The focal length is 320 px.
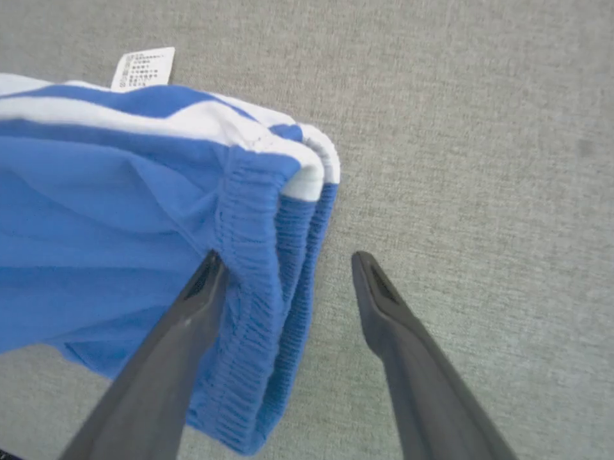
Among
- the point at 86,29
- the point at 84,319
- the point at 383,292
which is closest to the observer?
the point at 383,292

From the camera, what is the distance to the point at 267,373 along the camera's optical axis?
0.103m

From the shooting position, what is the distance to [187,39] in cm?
14.3

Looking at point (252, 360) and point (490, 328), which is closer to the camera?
point (252, 360)

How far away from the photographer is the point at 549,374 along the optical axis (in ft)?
0.397

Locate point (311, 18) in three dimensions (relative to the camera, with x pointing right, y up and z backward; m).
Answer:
(0.002, 0.095, -0.141)

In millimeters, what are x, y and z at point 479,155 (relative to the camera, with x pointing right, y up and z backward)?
(67, 29, -129)

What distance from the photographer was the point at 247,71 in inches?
5.48

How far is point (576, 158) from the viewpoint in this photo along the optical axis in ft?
0.416

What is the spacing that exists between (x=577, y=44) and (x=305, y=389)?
0.586 ft

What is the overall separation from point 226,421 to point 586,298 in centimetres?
13.6

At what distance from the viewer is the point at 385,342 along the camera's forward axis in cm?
8.1

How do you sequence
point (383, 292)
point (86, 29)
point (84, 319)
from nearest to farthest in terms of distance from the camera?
point (383, 292) → point (84, 319) → point (86, 29)

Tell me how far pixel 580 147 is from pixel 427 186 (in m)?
0.059

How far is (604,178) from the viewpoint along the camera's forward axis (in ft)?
0.411

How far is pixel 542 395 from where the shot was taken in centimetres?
12.1

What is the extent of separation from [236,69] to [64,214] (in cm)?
9.7

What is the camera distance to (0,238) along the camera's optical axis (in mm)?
123

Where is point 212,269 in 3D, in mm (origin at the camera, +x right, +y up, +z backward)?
(-29, -12, -94)

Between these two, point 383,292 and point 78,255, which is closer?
point 383,292

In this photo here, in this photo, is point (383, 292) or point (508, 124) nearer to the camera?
point (383, 292)

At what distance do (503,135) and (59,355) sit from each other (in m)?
0.216

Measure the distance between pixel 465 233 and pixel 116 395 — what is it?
12.2 cm
